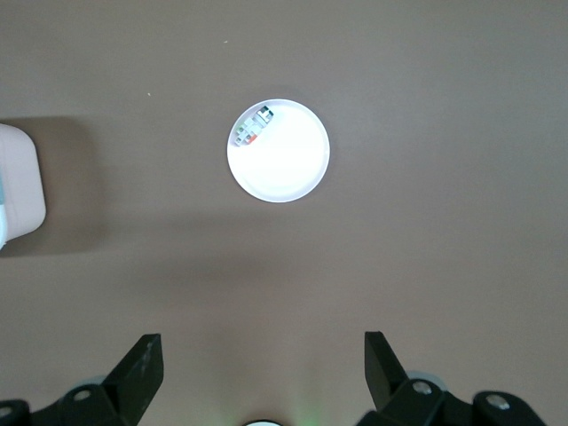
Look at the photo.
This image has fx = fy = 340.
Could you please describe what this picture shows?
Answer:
The picture shows a round white object with a small item near its edge on a plain grey surface, with a white rounded object partly in view at the left and two black gripper fingers at the bottom.
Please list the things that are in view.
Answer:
White round object with a small item on it, partly visible white object, black gripper fingers, grey surface
Tell me the distance from the camera to the spot located at (289, 168). Measure in metres. Just the number.
Answer:
0.640
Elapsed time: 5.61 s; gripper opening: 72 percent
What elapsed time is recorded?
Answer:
The recorded elapsed time is 5.61 s.
Distance, pixel (440, 193) to pixel (397, 63)? Measure in metres. Just the number.
Answer:
0.254
Between pixel (327, 26) and pixel (464, 370), what's closest to the camera?
Answer:
pixel (327, 26)
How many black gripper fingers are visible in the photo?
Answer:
Two gripper fingers
how far between the spot located at (289, 168) and pixel (149, 197)
Measure in metres. Just the number.
Answer:
0.271
